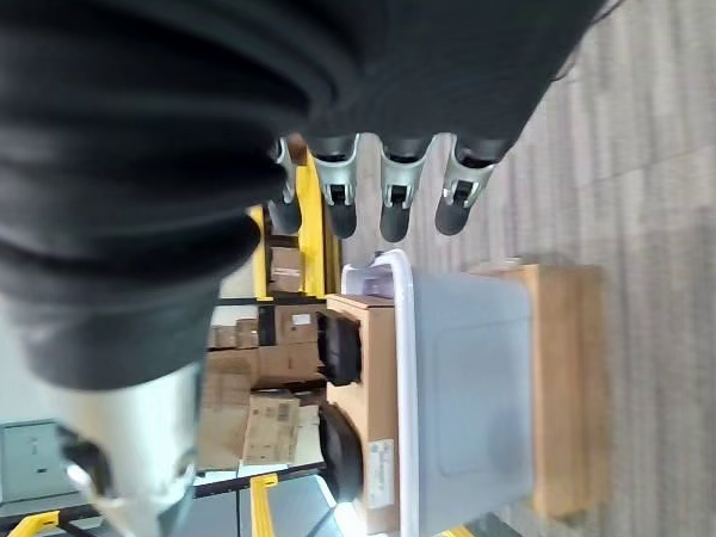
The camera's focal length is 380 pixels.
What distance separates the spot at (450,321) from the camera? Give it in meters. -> about 0.673 m
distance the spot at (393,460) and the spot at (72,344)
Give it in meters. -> about 0.687 m
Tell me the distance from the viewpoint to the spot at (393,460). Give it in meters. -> about 0.658 m
